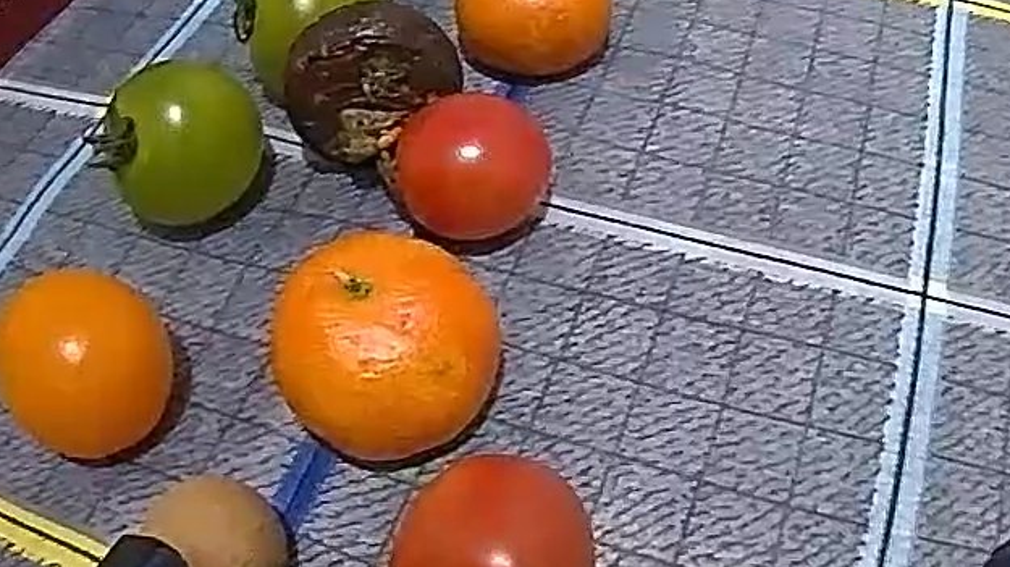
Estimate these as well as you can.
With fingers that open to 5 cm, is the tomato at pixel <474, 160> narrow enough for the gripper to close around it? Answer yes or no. Yes
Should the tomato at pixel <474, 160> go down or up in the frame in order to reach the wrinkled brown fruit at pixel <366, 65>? up
